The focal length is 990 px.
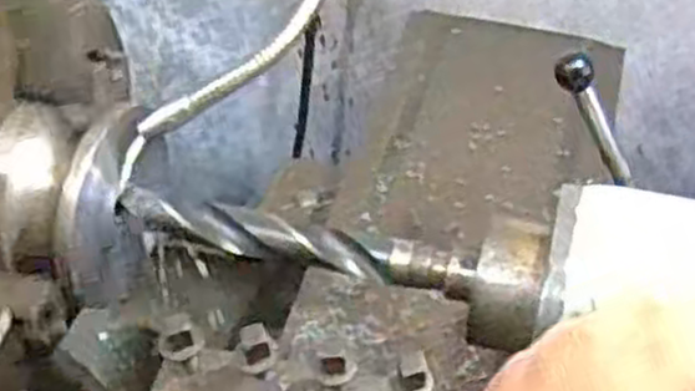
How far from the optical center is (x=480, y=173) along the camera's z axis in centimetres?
81.2

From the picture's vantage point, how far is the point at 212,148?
5.105 feet

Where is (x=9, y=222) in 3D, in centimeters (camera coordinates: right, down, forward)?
(-18.9, 1.5, 58.6)

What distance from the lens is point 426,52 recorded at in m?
0.898

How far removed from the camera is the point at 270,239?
0.602m

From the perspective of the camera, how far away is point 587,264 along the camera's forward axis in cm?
52.3

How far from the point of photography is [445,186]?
801mm

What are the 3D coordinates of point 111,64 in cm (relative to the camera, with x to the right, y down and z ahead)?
(-13.7, -7.8, 60.2)

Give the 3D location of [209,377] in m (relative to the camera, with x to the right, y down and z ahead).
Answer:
(-0.067, 0.090, 0.506)

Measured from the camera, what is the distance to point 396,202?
2.602 feet

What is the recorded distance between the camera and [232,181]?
1568 millimetres

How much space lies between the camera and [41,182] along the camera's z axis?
0.588 meters
